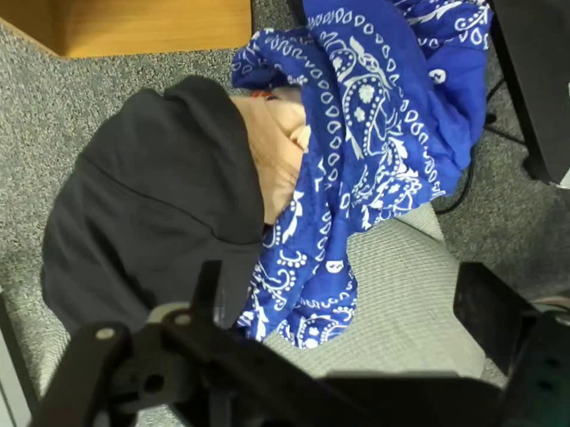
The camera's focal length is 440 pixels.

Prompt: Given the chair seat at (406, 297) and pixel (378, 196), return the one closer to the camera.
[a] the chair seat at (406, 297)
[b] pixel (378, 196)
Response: [b]

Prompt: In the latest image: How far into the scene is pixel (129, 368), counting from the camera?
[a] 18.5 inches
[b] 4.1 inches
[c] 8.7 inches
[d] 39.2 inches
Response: [b]

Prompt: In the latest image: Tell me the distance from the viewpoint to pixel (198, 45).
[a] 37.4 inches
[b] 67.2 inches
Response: [a]

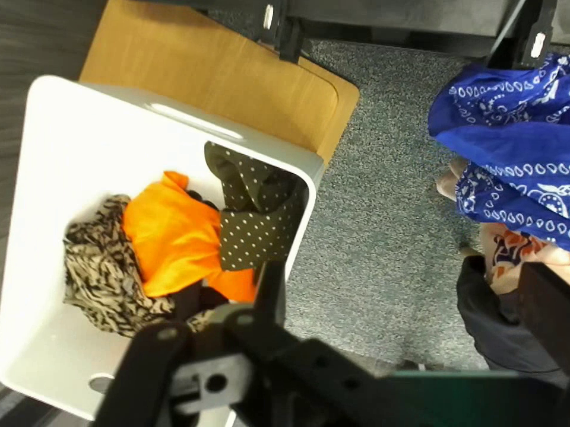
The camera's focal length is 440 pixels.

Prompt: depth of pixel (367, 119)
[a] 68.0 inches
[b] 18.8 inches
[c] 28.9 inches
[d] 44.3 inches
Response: [d]

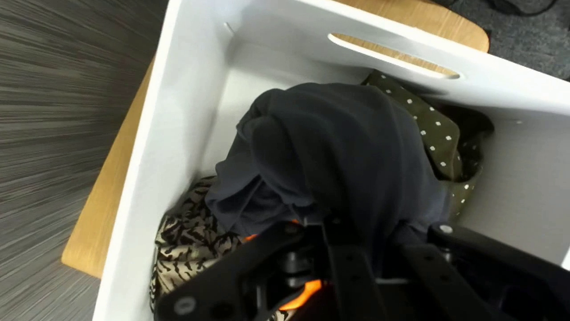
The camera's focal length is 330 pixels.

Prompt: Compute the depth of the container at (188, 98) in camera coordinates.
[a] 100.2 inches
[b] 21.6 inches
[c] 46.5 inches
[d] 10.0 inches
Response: [d]

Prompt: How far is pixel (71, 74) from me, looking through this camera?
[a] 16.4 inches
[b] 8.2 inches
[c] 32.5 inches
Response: [a]

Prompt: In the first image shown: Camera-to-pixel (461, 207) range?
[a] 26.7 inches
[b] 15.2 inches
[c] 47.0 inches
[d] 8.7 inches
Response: [c]

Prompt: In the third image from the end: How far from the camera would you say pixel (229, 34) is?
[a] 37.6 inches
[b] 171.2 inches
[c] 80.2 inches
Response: [a]

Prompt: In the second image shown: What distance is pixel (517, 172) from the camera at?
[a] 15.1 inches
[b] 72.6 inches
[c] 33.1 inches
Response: [a]

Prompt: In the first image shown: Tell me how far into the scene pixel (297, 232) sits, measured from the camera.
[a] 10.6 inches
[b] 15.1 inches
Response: [a]

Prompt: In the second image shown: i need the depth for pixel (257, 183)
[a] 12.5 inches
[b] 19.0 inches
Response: [b]

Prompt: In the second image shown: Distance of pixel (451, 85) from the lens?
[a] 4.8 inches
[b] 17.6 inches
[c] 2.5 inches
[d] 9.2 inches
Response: [b]

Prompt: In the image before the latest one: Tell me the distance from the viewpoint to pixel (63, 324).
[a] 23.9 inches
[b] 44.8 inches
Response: [a]

